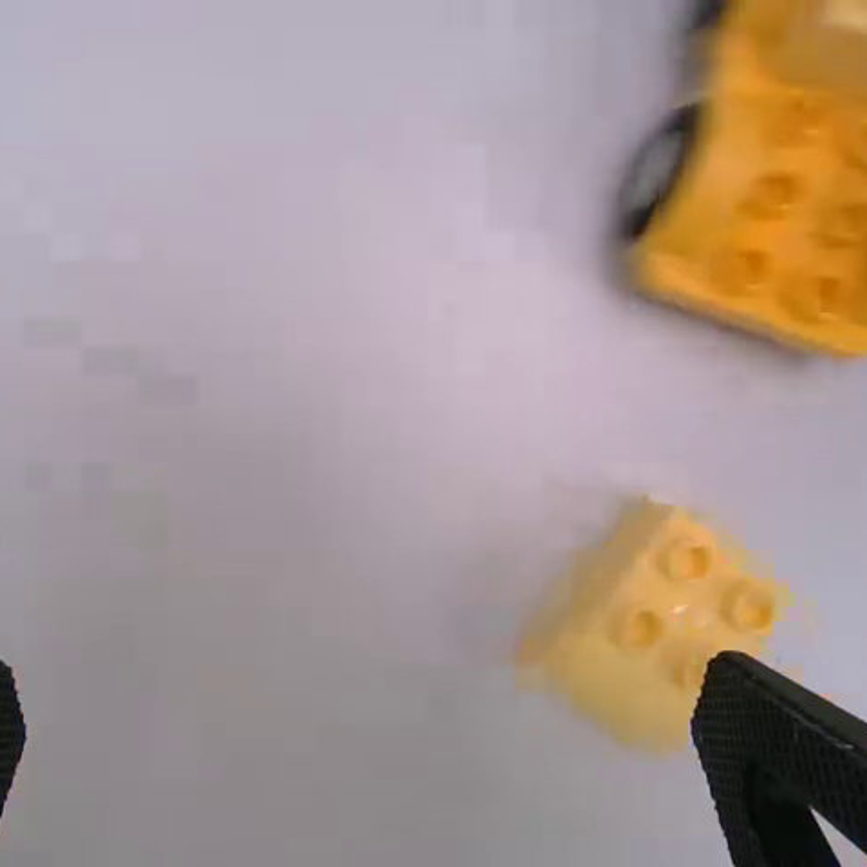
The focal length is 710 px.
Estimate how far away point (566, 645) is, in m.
0.14
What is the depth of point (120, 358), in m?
0.16
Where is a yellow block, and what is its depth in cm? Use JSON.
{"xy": [663, 596], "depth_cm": 14.2}
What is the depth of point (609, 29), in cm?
16.5
